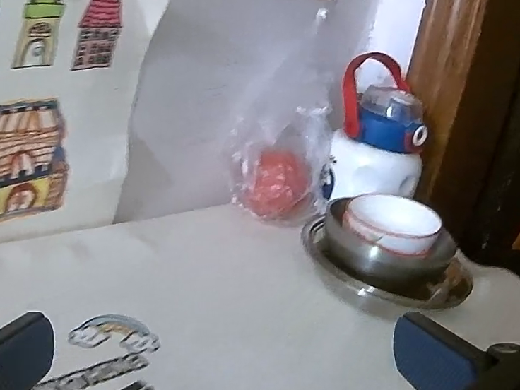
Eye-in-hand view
If the red handle were turned to face away from the red ball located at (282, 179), which way would it face in the image, right or left? Right
Would denying that the red ball is to the right of the red handle be a mistake? No
